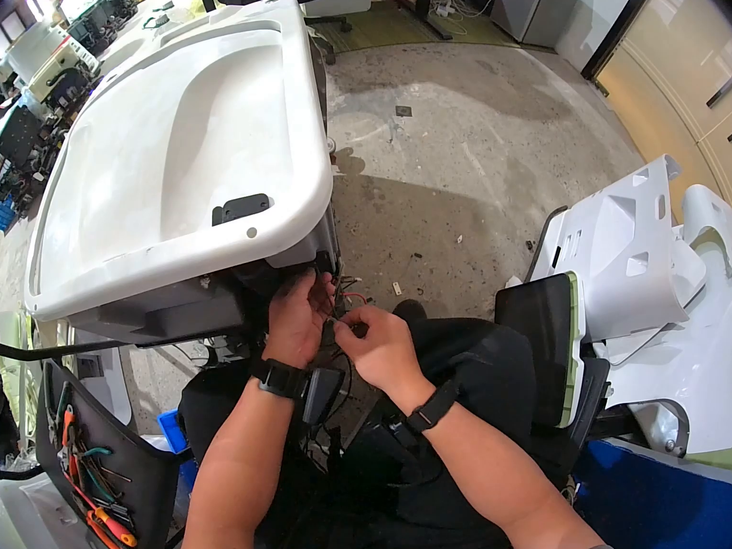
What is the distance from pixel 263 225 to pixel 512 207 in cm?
97.4

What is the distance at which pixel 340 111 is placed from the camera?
102.2 centimetres

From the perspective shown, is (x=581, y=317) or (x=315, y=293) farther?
(x=581, y=317)

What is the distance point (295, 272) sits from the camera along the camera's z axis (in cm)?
38.5

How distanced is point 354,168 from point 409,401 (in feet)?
2.73

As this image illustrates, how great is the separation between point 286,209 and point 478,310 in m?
0.78

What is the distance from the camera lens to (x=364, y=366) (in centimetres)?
30.2

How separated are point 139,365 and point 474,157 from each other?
139.6 centimetres

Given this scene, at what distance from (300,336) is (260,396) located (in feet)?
0.27

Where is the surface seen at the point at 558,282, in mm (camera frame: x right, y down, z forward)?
(446, 14, 578)

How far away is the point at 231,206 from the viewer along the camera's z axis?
22.0 cm

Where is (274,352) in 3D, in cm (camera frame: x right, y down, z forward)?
(-9.9, 8.4, 30.2)

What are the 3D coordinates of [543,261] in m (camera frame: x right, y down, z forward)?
(0.566, -0.046, 0.821)

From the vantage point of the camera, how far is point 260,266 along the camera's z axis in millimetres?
314

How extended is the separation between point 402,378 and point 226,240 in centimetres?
21.2

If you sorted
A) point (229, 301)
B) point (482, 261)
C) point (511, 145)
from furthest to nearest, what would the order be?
point (511, 145) → point (482, 261) → point (229, 301)

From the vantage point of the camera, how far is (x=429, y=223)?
907mm

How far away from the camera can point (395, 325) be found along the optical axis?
314mm

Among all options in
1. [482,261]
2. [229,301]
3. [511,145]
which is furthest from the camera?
[511,145]

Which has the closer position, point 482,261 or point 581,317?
point 581,317

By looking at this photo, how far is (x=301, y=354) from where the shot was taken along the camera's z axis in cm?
31.6

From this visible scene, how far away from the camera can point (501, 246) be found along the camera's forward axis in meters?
0.90

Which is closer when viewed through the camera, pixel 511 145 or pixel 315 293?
pixel 315 293
